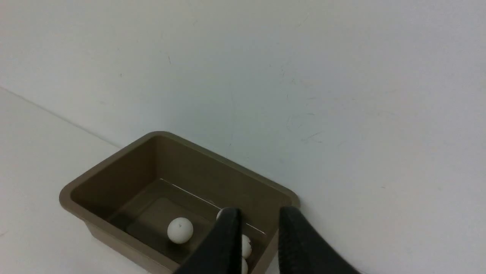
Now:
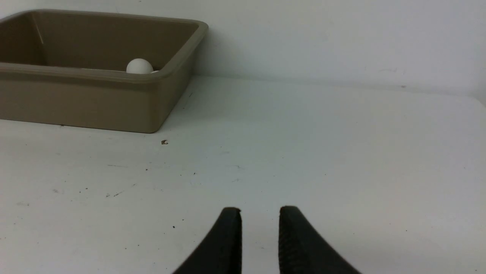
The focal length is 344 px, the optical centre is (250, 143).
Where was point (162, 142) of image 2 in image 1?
out of view
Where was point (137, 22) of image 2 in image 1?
[240, 178]
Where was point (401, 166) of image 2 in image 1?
out of view
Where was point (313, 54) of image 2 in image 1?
[392, 259]
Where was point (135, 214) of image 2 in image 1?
out of view
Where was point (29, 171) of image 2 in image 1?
out of view
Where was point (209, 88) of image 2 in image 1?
hidden
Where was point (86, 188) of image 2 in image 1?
out of view
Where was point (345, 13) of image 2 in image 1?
[437, 245]
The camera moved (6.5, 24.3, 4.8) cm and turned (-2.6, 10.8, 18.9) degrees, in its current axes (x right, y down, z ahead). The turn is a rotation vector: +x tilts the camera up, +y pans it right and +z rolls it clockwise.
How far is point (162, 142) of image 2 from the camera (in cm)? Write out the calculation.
Match in image 1: out of view, so can't triangulate
Depth ≈ 43.2 cm
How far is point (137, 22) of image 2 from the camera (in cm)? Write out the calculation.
Match in image 1: (240, 178)
Lens distortion: small
Without the rotation = (240, 178) rotated by (2.6, -10.8, -18.9) degrees = (185, 175)
Disparity in y = 175 − 22 = 153 px
Pixels from centre = 175 − 143 = 32 px
Depth = (focal length × move down − pixels from centre × move ahead) ÷ disparity = (344 × 24.3 − 32 × 4.8) ÷ 153 = (8359.2 − 153.6) ÷ 153 = 8205.6 ÷ 153 = 53.6 cm
